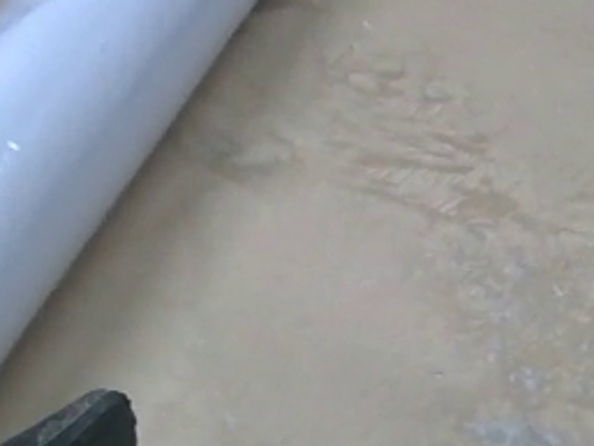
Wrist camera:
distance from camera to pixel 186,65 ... 341 millimeters
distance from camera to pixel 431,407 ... 299 millimeters
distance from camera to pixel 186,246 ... 341 millimeters
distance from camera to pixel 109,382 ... 314 millimeters
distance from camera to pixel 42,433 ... 126 millimeters
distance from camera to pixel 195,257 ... 338 millimeters
